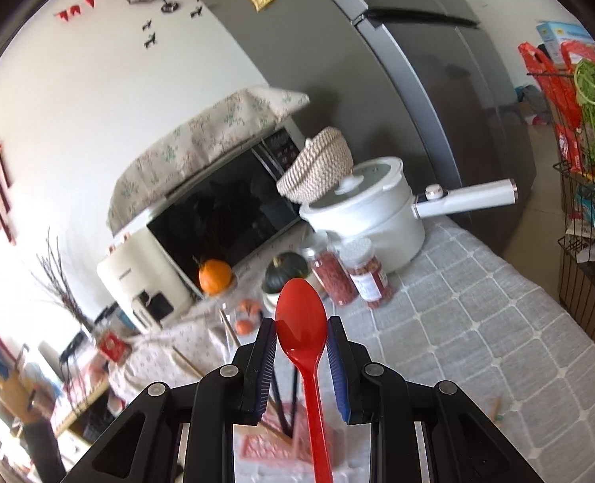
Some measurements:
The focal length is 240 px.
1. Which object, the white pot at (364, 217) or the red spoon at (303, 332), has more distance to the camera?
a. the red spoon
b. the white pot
b
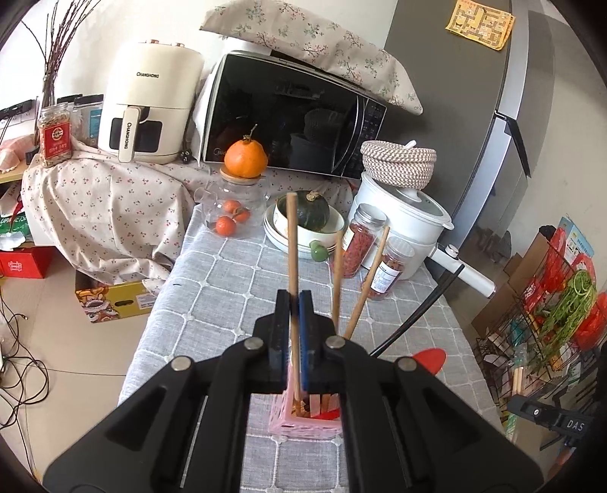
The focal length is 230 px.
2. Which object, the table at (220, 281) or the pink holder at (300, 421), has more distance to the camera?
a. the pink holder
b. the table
b
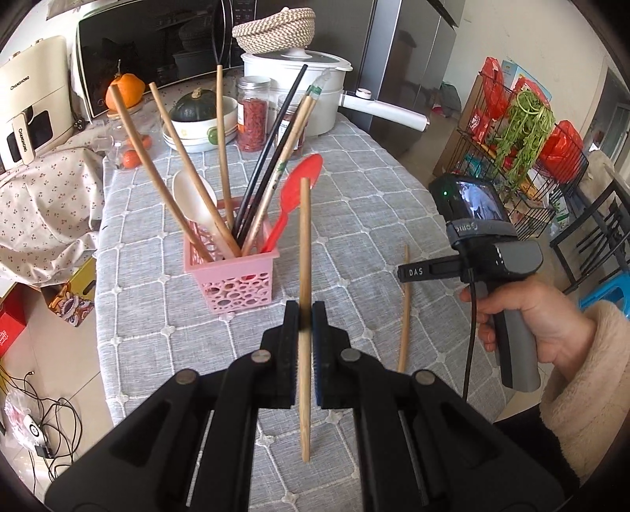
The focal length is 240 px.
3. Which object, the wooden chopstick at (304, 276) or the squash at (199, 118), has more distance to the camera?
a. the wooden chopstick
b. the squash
b
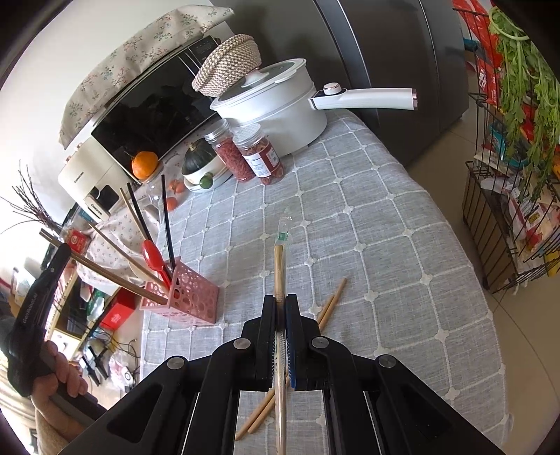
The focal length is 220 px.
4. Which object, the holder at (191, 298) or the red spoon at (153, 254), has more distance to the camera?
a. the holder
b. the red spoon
a
